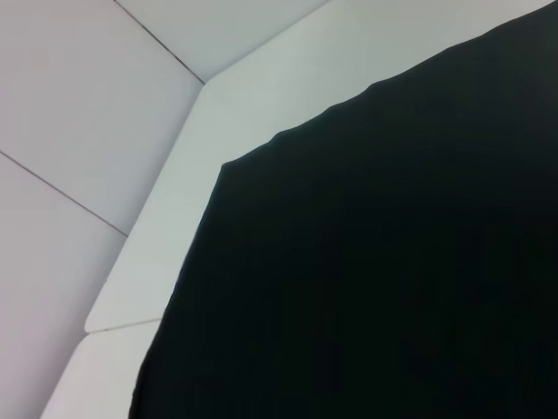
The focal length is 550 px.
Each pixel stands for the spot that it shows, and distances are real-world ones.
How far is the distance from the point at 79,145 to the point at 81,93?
98 mm

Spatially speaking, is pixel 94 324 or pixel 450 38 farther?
pixel 94 324

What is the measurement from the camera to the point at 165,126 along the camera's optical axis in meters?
1.114

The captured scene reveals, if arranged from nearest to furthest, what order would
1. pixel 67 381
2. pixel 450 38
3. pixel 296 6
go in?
pixel 450 38 → pixel 67 381 → pixel 296 6

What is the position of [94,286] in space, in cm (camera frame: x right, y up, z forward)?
(-31.1, -13.0, 93.7)

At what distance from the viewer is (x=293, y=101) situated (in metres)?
0.826

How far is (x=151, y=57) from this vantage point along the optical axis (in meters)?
1.111

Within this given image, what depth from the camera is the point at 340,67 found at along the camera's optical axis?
30.86 inches

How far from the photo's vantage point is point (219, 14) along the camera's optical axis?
1.048 m

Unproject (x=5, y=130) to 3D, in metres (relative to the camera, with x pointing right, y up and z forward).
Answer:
(-0.430, 0.125, 0.883)

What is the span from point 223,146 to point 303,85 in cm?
17.5

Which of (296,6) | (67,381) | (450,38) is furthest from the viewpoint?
(296,6)

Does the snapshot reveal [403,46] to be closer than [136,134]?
Yes

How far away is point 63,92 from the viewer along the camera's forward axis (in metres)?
0.965

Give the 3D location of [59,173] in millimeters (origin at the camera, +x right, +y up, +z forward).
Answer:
(-368, 61, 936)

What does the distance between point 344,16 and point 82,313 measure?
0.640 m

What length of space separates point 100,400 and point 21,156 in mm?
422

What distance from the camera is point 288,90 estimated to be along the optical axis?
2.842ft

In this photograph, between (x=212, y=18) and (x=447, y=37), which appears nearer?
(x=447, y=37)

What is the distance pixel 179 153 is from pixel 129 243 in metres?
0.204

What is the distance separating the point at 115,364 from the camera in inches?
28.62

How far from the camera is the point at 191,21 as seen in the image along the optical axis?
1071 millimetres

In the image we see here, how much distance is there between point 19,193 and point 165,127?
0.326 m
